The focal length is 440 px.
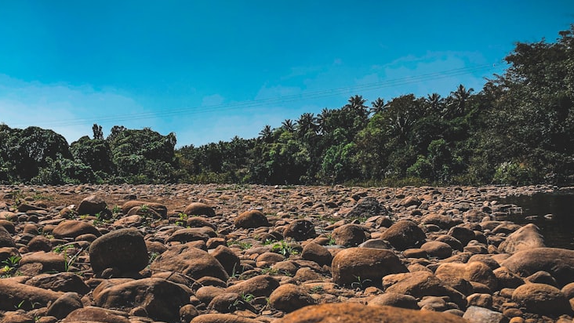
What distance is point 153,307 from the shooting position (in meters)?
3.16

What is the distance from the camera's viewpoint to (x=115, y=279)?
3.85m

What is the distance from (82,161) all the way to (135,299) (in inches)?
950

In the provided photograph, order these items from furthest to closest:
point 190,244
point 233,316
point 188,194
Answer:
point 188,194 → point 190,244 → point 233,316

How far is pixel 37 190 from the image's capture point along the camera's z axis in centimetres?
1272

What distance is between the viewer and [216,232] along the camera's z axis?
6424 millimetres

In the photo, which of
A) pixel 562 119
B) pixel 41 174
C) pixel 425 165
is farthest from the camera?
pixel 425 165

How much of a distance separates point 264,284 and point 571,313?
7.69 feet

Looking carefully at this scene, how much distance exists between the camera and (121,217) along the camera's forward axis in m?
7.31

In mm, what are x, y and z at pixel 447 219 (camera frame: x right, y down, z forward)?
(2916, 1071, 8408)

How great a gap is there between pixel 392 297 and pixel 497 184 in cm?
2830

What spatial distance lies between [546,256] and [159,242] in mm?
4165

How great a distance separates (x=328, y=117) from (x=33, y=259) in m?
53.0

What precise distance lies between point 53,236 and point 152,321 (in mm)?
3110

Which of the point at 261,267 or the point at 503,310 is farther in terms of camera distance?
the point at 261,267

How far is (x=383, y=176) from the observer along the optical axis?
4204cm

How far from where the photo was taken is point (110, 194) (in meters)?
12.9

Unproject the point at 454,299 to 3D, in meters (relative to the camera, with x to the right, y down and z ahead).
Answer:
(1.32, 1.10, 3.65)

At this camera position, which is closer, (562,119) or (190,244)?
(190,244)

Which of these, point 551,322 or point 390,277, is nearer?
point 551,322

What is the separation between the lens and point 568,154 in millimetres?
26606

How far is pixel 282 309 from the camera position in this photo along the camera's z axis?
11.3ft

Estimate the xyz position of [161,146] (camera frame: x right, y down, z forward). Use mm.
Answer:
(-9068, -1095, 30991)
